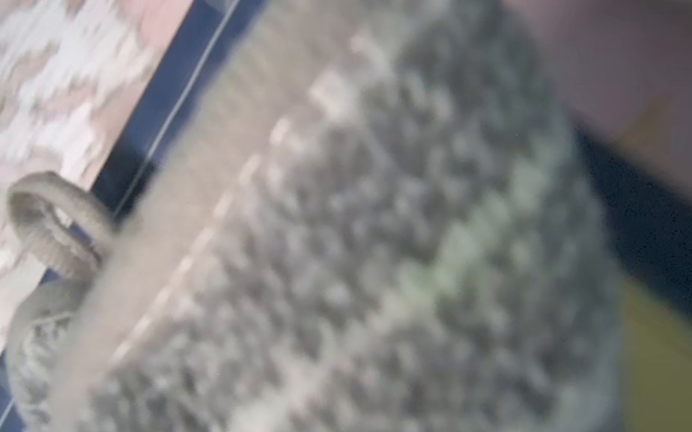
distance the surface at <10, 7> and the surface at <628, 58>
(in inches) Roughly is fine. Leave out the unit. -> 5
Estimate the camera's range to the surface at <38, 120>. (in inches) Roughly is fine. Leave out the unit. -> 5
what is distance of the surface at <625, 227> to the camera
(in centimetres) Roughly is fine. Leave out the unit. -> 9
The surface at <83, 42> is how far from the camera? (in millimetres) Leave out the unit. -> 116
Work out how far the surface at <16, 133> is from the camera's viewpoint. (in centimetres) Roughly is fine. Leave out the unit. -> 12
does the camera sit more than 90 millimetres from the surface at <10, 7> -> Yes.
